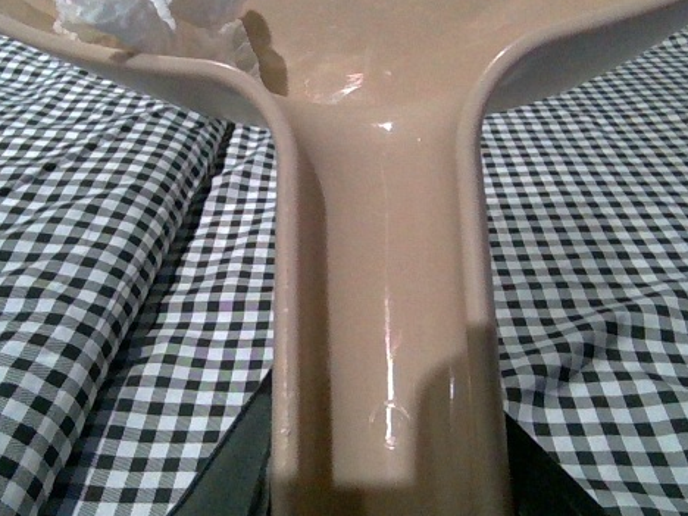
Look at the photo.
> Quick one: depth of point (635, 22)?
3.7 in
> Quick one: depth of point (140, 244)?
18.3 in
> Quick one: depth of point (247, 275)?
20.0 in
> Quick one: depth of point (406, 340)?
3.4 in
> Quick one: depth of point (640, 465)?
14.3 in
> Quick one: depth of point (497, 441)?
3.0 in
